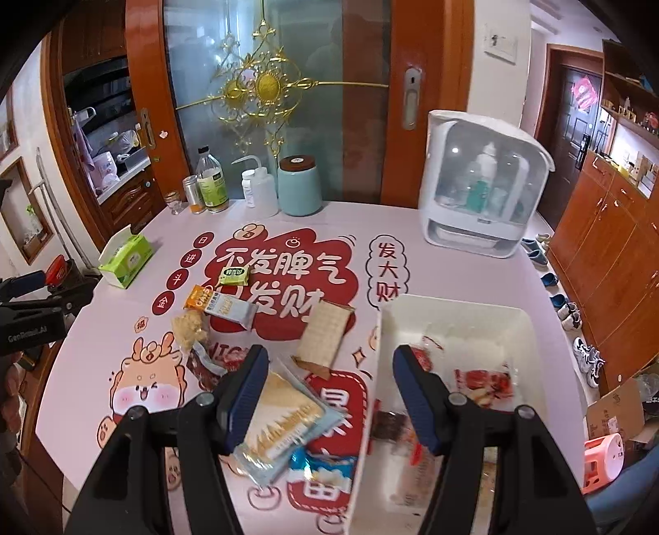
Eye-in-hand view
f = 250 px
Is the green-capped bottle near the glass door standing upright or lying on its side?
Standing upright
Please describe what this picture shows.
Two dark gripper jaws extend over a pink table with red Chinese lettering, which holds snack packets, a pale tray, bottles and a clear-fronted white container, with a wood-framed glass door behind it.
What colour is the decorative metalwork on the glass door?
Gold
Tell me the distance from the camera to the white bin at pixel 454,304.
31.4 cm
